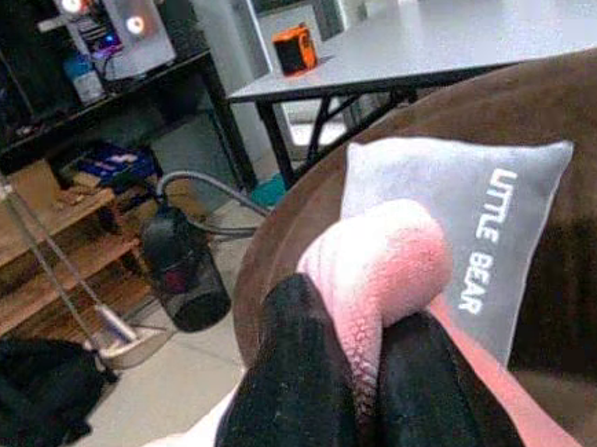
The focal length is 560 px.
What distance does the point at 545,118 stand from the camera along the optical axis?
665 millimetres

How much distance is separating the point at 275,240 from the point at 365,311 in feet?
2.226

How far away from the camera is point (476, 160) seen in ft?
1.899

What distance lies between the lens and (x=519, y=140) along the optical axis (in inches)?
26.66

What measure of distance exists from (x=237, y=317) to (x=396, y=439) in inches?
27.79

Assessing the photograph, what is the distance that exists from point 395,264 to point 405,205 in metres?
0.011

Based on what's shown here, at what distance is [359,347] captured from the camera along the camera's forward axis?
2.85 inches

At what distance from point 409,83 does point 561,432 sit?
2.835 ft

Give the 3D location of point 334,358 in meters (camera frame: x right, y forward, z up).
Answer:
(0.005, 0.069, -0.017)

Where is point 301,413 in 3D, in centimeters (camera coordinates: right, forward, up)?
(0.0, 6.2, -2.1)

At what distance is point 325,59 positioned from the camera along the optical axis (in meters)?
1.206

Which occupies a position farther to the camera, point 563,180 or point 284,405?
point 563,180

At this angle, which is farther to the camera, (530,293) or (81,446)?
(81,446)

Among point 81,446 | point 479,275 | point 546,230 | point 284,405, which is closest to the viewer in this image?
point 284,405

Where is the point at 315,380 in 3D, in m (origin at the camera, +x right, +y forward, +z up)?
(0.002, 0.066, -0.019)

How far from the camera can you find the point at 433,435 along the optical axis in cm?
6.1

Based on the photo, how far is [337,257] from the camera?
0.264 feet

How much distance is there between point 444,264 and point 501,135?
0.659m

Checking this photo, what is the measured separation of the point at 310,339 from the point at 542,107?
681 mm

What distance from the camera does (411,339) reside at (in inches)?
2.92

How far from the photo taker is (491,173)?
56.7cm

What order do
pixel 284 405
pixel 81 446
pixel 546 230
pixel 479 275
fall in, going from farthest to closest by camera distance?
1. pixel 81 446
2. pixel 546 230
3. pixel 479 275
4. pixel 284 405
